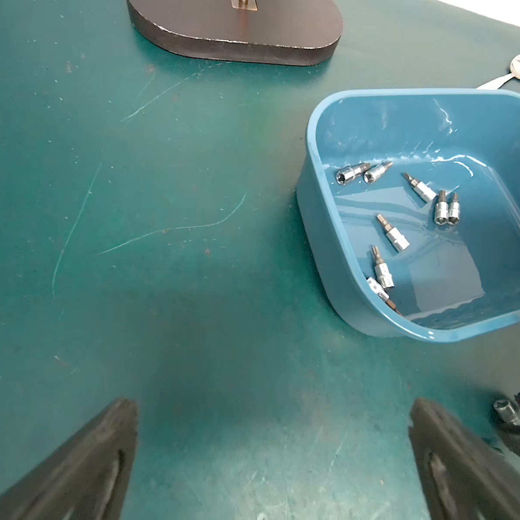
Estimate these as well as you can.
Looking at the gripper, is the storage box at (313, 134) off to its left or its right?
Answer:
right
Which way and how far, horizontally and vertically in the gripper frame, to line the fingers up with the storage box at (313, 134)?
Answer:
2.4 cm to the right, then 6.9 cm up
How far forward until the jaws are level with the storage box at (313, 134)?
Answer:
12.7 cm
